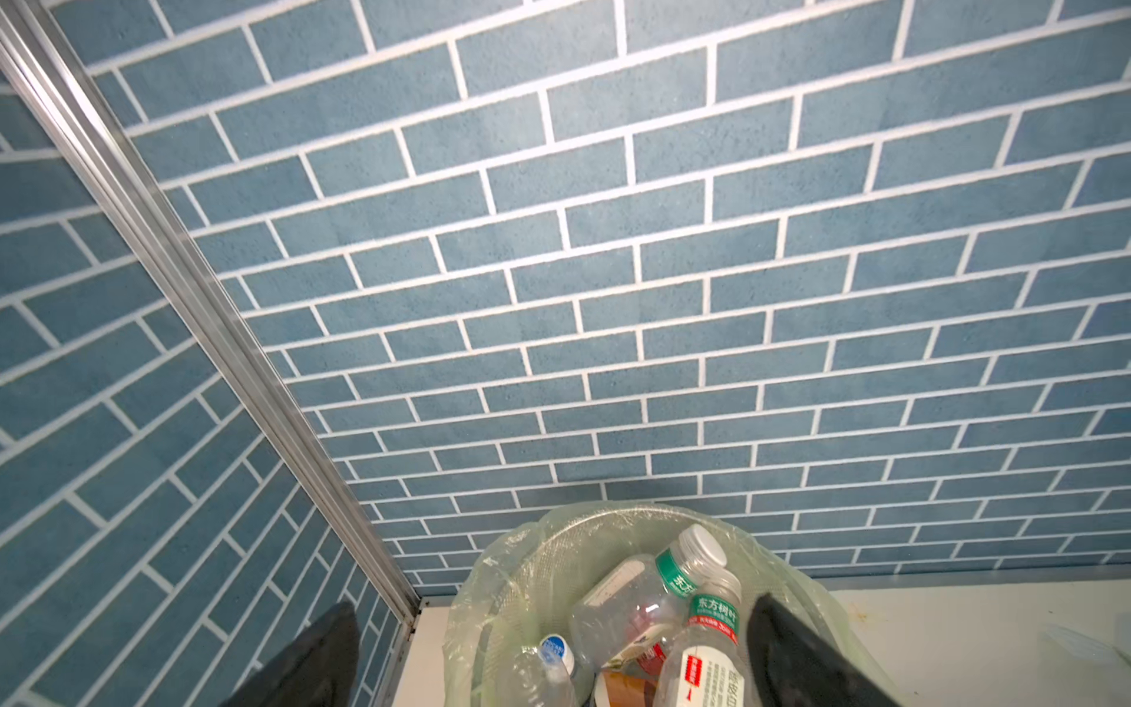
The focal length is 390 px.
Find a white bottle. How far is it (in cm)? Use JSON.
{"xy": [634, 607], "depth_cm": 36.5}
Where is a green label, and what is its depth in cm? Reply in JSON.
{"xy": [677, 580], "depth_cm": 36.0}
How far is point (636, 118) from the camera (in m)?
0.32
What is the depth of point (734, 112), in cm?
30.7
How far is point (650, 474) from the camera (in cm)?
52.2
